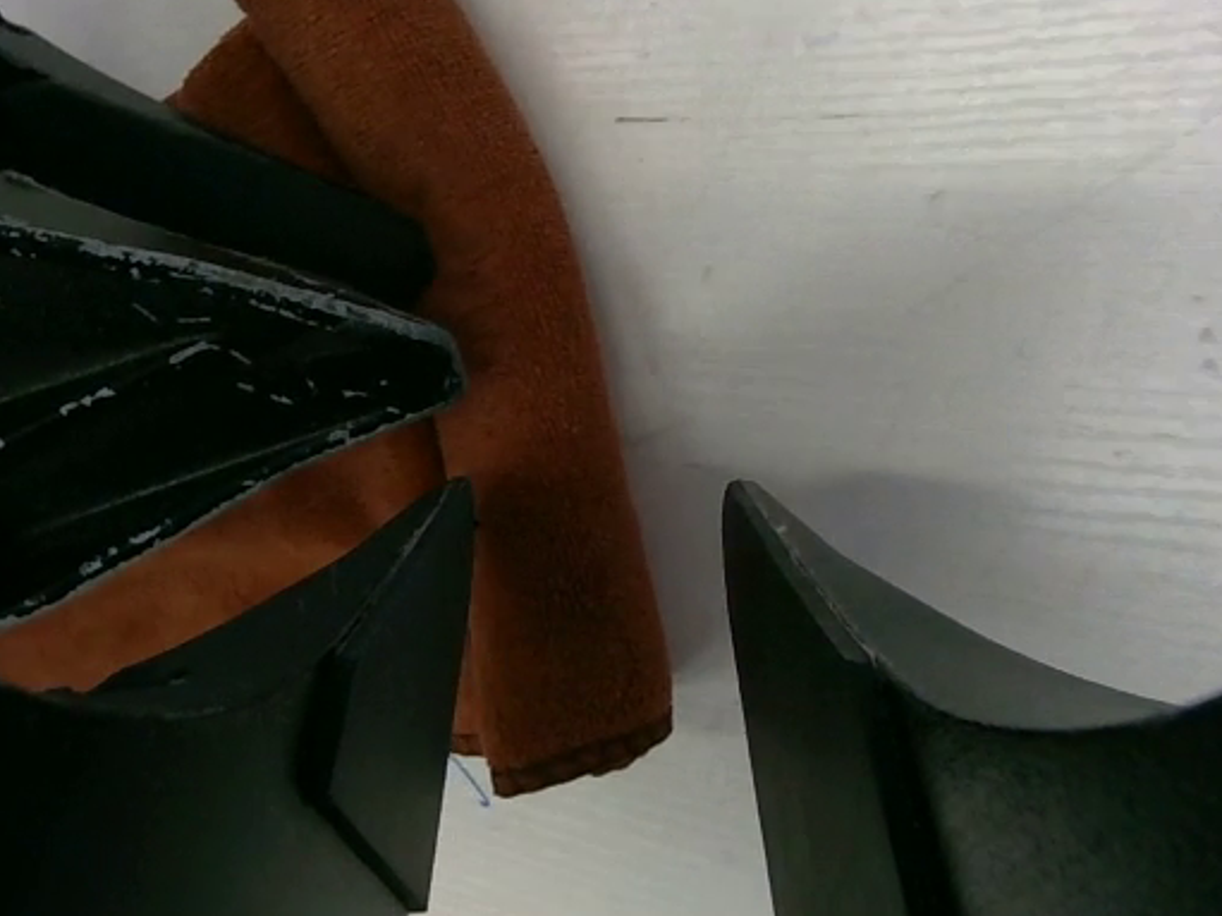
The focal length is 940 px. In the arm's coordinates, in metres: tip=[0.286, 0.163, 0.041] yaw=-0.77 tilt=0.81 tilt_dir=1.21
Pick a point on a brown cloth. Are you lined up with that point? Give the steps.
Brown cloth: at (355, 70)
Where the gripper would land, going straight down: (663, 462)
Gap right in the image ≈ -0.042 m
Gap up in the image ≈ 0.069 m
Image right, in the arm's axes = (cos(yaw), sin(yaw)) = (cos(-0.77), sin(-0.77)) = (0.718, -0.696)
Image up, in the arm's axes = (-sin(yaw), cos(yaw)) = (0.696, 0.718)
Move = gap right × image right + gap up × image up = -0.042 × (0.718, -0.696) + 0.069 × (0.696, 0.718) = (0.018, 0.079) m
Target = tip + move = (0.286, 0.163) + (0.018, 0.079) = (0.304, 0.242) m
Distance to move = √(0.018² + 0.079²) = 0.081 m
Lined up (within 0.02 m)? 0.081 ≥ 0.02, so no
